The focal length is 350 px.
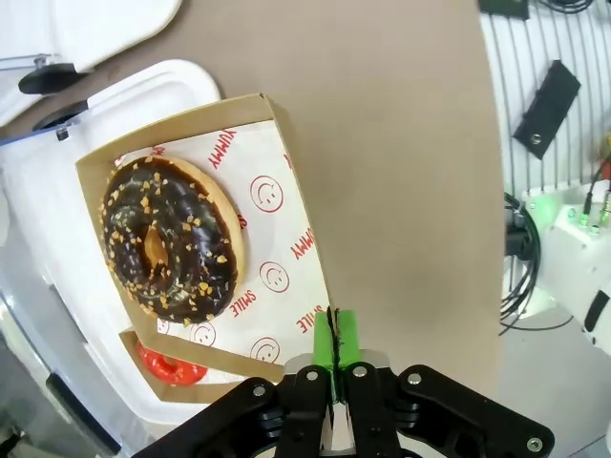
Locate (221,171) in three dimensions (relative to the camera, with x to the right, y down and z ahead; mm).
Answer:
(-37, -28, 151)

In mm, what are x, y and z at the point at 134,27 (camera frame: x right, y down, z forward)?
(-152, -185, 245)

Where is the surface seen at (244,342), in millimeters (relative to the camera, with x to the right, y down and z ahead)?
(-32, 59, 181)

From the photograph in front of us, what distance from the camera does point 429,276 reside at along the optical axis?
363 millimetres

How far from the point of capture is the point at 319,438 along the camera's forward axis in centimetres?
7.7

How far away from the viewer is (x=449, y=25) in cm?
25.6

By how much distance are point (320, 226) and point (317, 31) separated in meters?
0.186

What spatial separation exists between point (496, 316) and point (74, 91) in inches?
22.00

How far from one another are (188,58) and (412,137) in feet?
0.724

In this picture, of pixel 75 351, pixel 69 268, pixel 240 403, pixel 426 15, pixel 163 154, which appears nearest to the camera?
pixel 240 403

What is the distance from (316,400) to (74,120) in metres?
0.326

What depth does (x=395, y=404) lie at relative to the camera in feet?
0.320

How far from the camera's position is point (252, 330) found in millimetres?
176

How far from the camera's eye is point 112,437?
0.723 ft

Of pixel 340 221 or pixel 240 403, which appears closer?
pixel 240 403

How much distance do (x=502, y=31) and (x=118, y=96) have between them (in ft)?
1.592

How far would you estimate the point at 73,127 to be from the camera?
0.285m

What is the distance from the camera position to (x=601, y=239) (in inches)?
14.75

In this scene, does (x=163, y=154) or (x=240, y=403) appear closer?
(x=240, y=403)

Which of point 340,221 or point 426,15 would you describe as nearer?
point 426,15

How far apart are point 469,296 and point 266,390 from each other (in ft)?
1.133

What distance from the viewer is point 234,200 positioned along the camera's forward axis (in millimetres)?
153

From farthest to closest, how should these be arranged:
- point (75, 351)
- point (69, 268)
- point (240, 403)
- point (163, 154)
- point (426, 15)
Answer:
1. point (75, 351)
2. point (69, 268)
3. point (426, 15)
4. point (163, 154)
5. point (240, 403)
